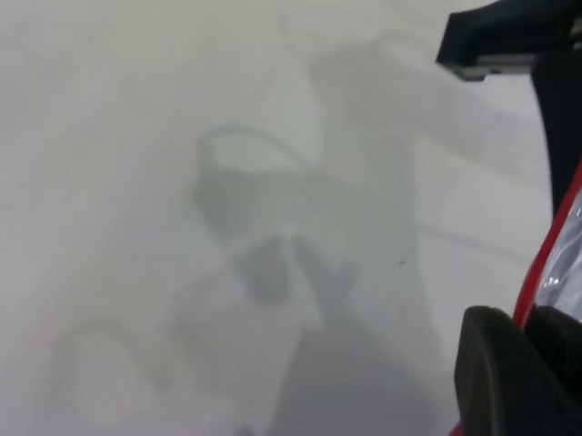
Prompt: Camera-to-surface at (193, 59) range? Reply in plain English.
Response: Roughly 33 centimeters.

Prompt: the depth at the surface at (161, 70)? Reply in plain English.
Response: That's 32 centimeters.

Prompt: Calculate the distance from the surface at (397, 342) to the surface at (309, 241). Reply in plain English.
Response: Best guess: 7 centimeters.

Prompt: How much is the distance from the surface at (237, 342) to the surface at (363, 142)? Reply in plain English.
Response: roughly 15 centimeters

